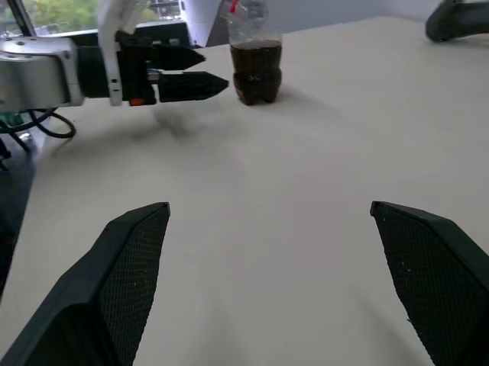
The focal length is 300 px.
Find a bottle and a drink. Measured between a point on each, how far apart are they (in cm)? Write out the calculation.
Bottle: pixel (255, 42), depth ~ 33.2 cm
Drink: pixel (255, 57), depth ~ 33.9 cm
Offset across the image ~ 1.4 cm
Depth offset = 33.9 - 33.2 = 0.7 cm
Straight-line distance = sqrt(offset across the image**2 + depth offset**2) = sqrt(1.4**2 + 0.7**2) = 1.6 cm
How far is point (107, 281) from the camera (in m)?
0.061
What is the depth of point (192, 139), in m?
0.309
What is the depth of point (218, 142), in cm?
30.1
